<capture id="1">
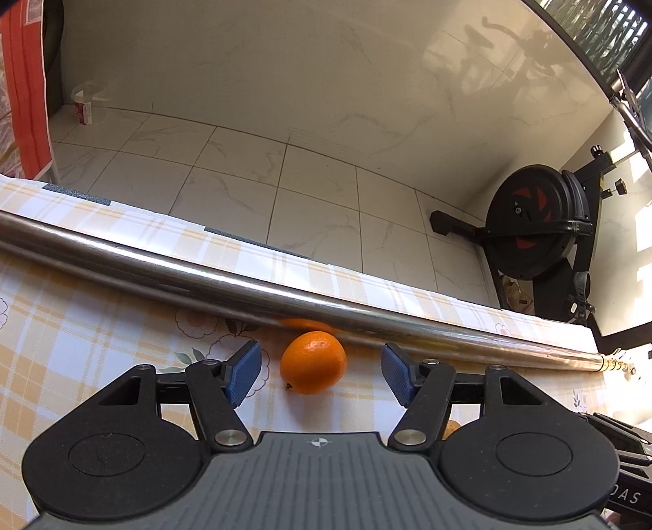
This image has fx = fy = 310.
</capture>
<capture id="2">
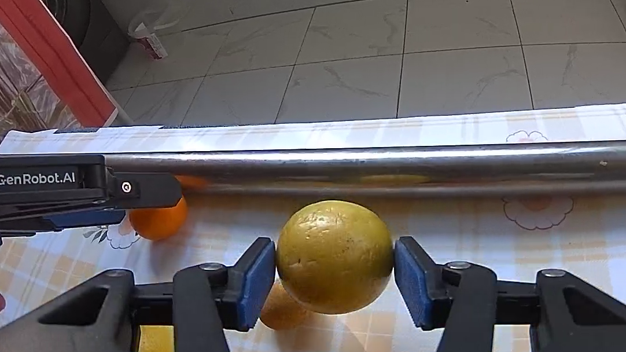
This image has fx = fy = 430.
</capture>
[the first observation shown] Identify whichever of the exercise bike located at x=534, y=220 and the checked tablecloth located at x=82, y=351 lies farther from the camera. My answer is the exercise bike.
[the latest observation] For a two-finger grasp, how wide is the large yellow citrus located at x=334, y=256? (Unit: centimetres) I'd put it at 3.4 cm.
